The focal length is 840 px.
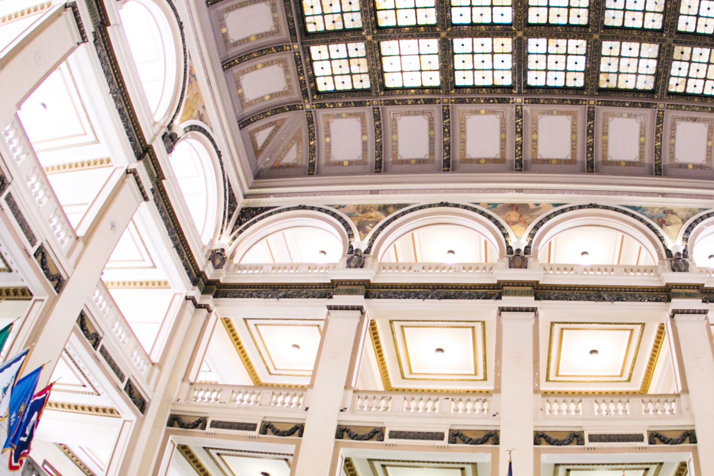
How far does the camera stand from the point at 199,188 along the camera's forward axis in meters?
22.8

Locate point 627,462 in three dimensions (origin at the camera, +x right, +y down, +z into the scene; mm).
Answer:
(6113, 5097, 17942)

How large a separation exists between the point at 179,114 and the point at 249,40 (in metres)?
3.41

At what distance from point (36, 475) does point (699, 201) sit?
55.2 feet

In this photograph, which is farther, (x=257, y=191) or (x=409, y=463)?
(x=257, y=191)

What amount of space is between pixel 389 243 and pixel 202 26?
23.0ft

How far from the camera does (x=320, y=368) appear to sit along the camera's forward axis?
19.7 meters

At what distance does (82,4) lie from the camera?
16943 mm

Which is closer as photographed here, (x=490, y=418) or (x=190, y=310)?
(x=490, y=418)

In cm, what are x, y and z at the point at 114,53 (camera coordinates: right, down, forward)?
(-469, -360, 1810)

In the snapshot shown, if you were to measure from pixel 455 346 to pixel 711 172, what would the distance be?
346 inches

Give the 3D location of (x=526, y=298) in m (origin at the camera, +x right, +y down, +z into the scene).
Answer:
(4.17, 1.48, 20.15)

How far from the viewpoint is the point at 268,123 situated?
80.1ft

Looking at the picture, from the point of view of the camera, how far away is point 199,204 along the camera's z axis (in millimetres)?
22977

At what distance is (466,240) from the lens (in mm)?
23813

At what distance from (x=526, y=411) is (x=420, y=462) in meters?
2.87

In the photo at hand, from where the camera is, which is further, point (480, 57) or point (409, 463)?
point (480, 57)

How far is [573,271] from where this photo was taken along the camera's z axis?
2055 cm

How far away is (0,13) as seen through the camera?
1823 cm

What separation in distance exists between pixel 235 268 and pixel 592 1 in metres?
11.7

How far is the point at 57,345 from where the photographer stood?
1651 centimetres
